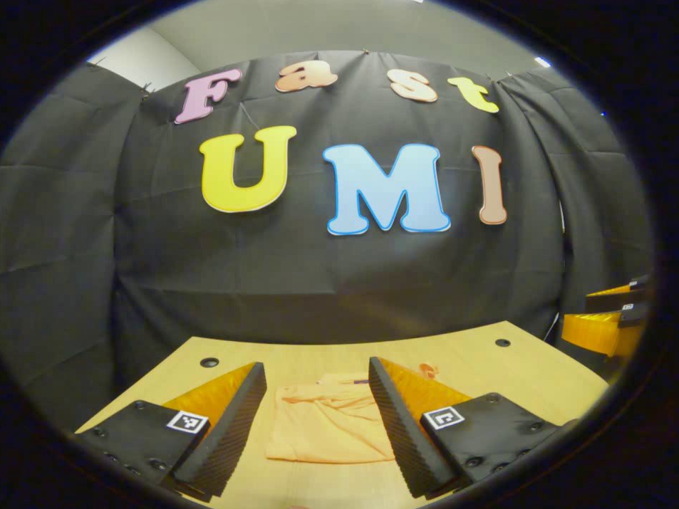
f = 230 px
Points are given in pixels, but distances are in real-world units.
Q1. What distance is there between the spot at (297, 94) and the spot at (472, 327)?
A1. 126 centimeters

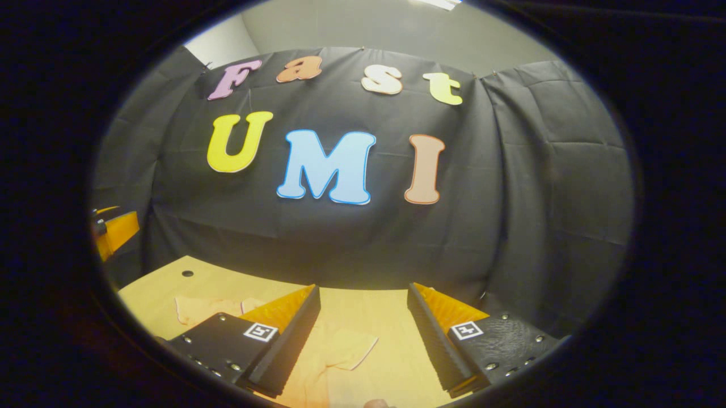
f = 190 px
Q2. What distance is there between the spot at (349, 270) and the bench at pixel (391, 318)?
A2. 26 centimeters

